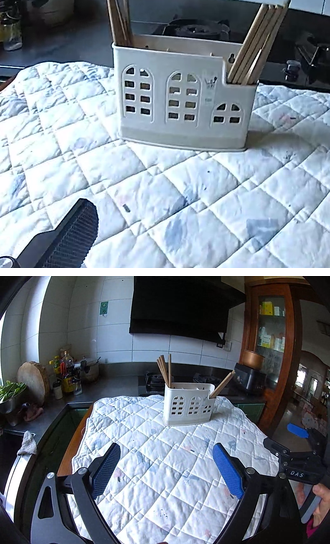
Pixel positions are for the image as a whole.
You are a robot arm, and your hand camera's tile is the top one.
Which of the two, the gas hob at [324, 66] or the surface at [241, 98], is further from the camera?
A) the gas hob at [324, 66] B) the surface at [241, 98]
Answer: A
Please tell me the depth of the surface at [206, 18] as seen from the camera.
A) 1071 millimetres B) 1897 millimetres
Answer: A
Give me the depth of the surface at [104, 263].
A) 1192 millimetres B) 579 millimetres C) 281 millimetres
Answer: C
